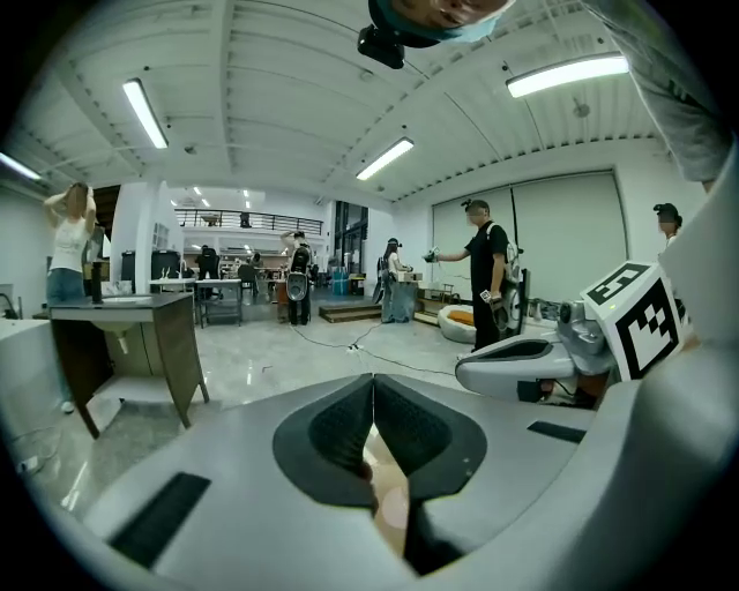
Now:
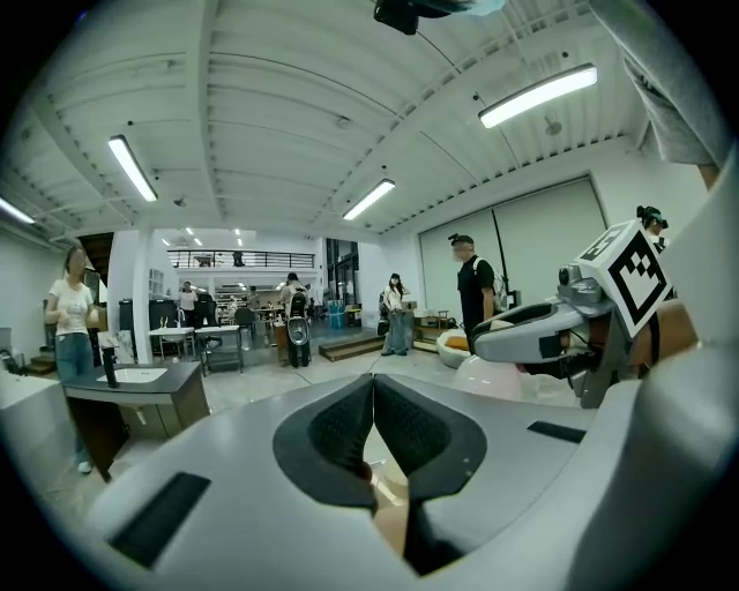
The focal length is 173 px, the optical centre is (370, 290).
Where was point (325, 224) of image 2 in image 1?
[336, 185]
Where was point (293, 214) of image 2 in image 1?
[305, 171]
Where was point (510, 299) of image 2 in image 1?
[521, 276]
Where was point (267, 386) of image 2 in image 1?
[263, 339]
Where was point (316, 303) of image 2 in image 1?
[321, 270]
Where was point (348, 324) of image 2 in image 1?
[350, 292]
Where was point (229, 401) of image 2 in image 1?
[223, 351]
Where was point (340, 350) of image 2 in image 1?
[340, 313]
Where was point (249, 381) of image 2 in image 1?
[247, 334]
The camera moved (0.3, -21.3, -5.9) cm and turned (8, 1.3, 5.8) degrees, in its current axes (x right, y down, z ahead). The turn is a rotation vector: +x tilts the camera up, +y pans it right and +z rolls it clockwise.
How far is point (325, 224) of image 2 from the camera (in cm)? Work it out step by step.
In image 1: (336, 185)
Lens distortion: too large to triangulate
Depth by eye ≈ 383.5 cm
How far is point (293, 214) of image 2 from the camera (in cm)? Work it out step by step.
In image 1: (305, 171)
Lens distortion: too large to triangulate
Depth by eye ≈ 321.2 cm
